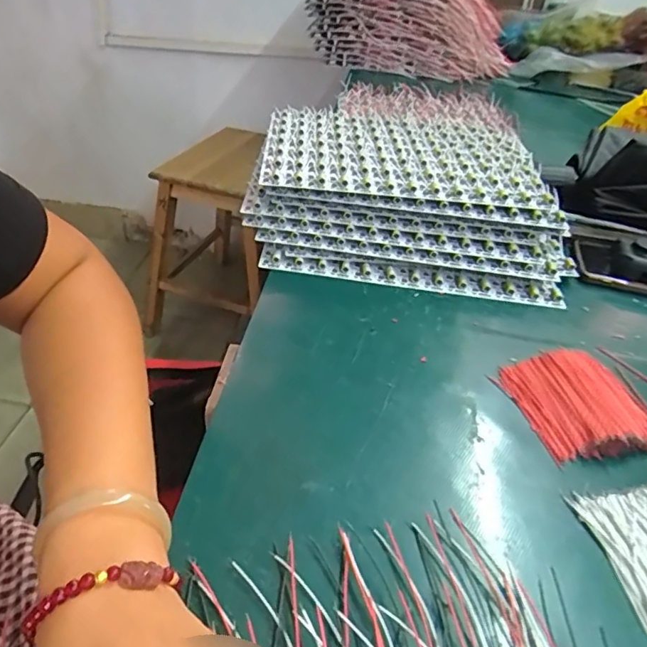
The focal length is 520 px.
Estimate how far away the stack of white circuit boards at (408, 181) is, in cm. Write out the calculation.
Opposite edges: (247, 185), (568, 228)
Physical size ≈ 37.2 cm
Size in pixels = sqrt((568 - 247)^2 + (228 - 185)^2) = 324 px
Depth = focal length * physical size / size in pixels = 520 * 37.2 / 324 = 59.7 cm
